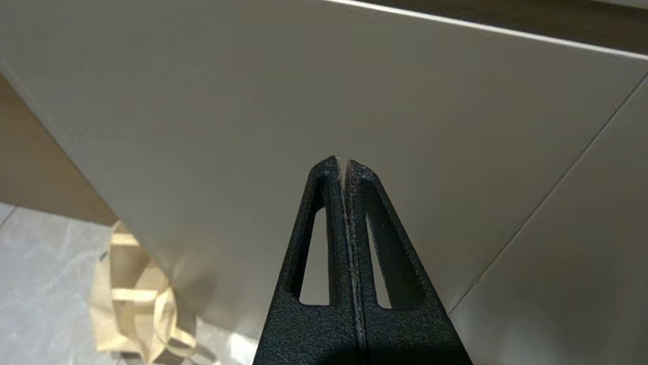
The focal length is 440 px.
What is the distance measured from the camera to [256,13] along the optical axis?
0.288m

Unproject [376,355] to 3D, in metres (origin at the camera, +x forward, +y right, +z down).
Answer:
(0.074, 0.009, 0.029)

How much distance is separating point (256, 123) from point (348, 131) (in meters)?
0.085

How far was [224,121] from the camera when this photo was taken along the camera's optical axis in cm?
39.8

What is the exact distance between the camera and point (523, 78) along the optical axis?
26.5cm

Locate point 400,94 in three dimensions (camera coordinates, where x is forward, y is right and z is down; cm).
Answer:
(30.7, 5.2, -6.1)

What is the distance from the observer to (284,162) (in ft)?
1.384

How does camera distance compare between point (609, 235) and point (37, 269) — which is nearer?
point (609, 235)

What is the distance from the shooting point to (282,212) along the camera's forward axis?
50.5 cm

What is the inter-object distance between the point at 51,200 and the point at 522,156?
109.6cm

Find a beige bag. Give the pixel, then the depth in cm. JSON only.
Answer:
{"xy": [140, 304], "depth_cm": 88.0}

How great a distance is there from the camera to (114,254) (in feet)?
2.850

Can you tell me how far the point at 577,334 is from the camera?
528mm

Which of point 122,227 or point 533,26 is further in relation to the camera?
point 122,227

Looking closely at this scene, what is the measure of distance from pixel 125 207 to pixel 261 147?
0.333 meters

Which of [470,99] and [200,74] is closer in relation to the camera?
[470,99]

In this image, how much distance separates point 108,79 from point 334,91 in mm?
222

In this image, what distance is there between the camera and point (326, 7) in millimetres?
266
